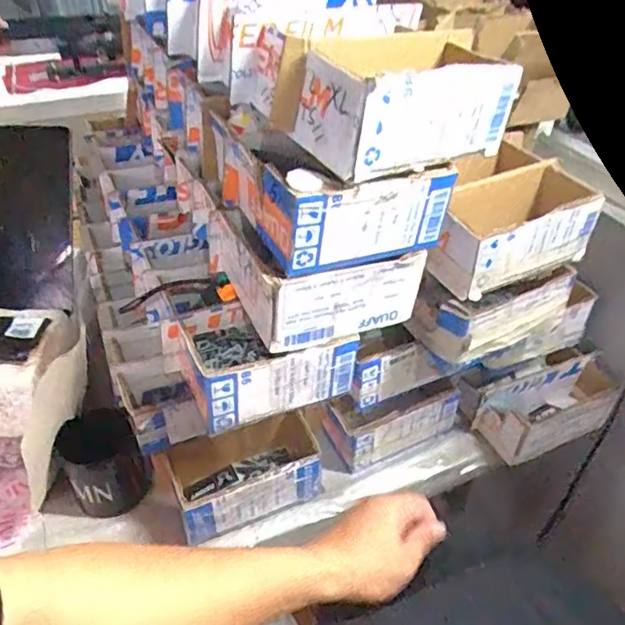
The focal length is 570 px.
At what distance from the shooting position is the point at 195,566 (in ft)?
1.240

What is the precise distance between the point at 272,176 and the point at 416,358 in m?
0.310

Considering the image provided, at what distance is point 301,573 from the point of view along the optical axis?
0.415 metres

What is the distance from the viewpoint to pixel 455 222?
0.550m

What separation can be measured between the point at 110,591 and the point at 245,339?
0.266 meters

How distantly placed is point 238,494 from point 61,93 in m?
1.143

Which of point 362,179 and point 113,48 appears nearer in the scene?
point 362,179

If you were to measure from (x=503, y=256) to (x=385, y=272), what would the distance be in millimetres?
123

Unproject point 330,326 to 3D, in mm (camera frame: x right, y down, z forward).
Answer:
(17, 12, 517)

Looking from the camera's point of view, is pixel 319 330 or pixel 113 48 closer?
pixel 319 330

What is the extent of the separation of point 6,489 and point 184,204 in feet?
1.287

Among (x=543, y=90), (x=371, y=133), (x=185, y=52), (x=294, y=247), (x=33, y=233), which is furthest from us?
(x=33, y=233)

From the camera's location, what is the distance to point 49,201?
1.140m

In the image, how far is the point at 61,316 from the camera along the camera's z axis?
756mm

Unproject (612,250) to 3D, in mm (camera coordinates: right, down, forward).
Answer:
(378, -78, 716)

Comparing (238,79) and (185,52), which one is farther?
(185,52)

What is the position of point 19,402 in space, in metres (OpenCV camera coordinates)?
(-0.348, 0.107, 0.676)

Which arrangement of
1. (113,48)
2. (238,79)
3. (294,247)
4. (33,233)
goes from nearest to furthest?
(294,247), (238,79), (33,233), (113,48)

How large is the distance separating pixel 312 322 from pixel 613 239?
17.41 inches

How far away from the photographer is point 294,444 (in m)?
0.719

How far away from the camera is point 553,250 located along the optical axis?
1.865 feet

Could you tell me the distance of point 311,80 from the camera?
16.70 inches

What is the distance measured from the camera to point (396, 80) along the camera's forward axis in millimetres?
380
